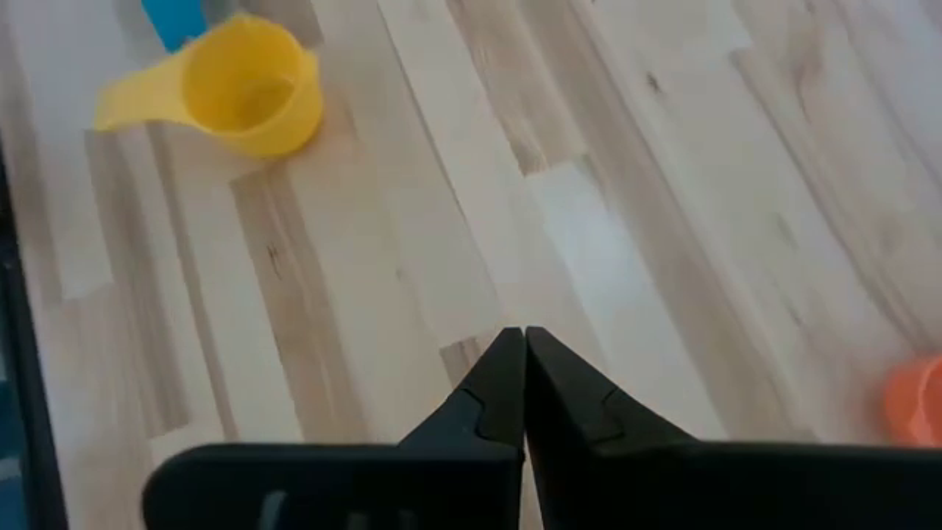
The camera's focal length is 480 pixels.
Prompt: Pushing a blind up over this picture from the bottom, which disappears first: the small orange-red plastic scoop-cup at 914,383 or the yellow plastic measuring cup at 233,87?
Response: the small orange-red plastic scoop-cup

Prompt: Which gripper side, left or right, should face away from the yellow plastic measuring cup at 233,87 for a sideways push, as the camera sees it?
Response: right

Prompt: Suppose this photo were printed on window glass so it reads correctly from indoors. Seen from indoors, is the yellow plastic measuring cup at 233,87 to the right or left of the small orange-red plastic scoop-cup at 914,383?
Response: left

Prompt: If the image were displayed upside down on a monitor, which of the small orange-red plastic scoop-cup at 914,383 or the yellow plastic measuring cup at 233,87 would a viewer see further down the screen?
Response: the yellow plastic measuring cup

